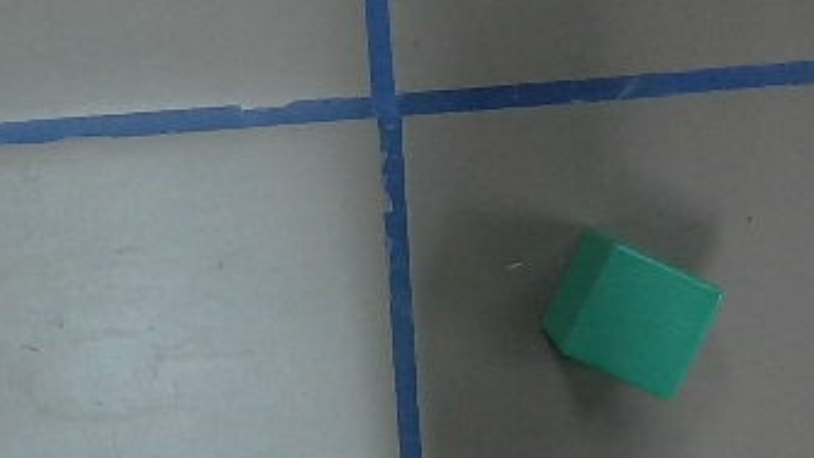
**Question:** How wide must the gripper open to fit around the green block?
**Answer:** 5.9 cm

